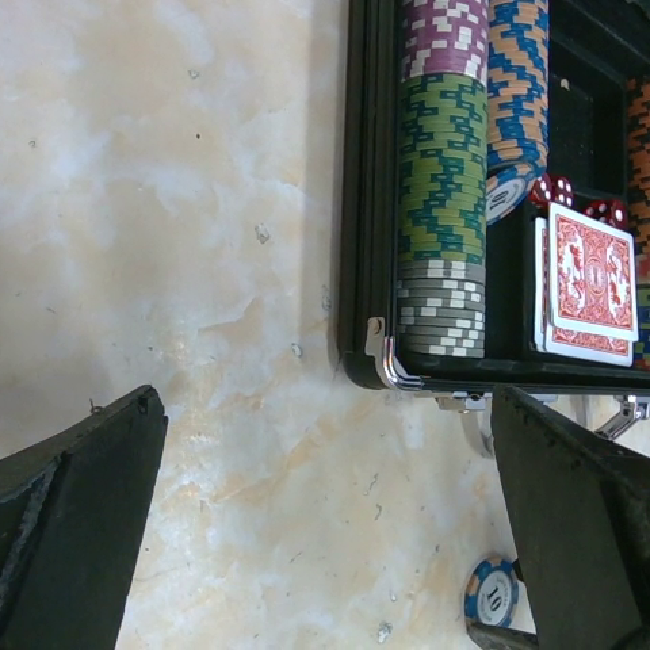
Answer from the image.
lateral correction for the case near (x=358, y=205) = right
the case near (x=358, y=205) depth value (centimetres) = 23.3
